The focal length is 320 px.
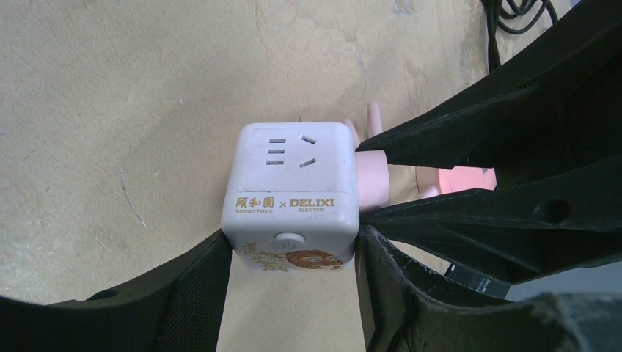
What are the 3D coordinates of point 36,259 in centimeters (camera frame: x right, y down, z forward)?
(-14.2, 4.1, 15.8)

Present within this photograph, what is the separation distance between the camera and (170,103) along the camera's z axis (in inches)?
7.46

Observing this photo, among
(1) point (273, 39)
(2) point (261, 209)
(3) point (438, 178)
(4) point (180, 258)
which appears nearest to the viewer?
(4) point (180, 258)

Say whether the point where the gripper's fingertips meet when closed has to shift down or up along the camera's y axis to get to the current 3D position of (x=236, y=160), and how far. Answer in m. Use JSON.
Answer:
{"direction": "up", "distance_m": 0.032}

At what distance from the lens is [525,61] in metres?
0.125

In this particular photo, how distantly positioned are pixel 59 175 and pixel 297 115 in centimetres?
14.8

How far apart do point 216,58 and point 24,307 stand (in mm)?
193

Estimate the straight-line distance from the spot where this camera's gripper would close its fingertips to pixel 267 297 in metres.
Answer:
0.105

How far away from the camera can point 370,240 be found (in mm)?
123

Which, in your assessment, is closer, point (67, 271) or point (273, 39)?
point (67, 271)

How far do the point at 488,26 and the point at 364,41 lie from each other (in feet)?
0.596

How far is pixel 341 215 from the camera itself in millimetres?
122

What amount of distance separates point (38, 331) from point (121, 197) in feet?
0.519

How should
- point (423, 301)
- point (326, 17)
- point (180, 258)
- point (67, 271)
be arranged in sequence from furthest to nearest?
1. point (326, 17)
2. point (67, 271)
3. point (180, 258)
4. point (423, 301)

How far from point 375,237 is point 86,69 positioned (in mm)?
173

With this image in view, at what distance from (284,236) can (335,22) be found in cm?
19.7

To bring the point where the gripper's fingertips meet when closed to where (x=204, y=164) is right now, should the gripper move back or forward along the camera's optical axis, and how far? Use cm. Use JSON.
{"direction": "forward", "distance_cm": 5.3}

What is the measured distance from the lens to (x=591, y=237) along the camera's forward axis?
0.360 feet

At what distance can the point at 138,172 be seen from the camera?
0.596 ft

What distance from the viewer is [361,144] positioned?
162 mm

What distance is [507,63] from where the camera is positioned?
131 mm

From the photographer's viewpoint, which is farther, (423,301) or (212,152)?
(212,152)

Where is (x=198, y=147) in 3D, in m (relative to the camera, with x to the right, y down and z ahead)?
(-0.075, -0.020, 0.199)

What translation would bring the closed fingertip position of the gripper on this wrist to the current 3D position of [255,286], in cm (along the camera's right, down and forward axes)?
(-3.5, 5.2, 7.5)

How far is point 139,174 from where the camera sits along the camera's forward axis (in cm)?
18.2

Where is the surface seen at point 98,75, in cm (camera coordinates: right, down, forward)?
(-11.8, -5.6, 16.9)

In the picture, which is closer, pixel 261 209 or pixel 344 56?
pixel 261 209
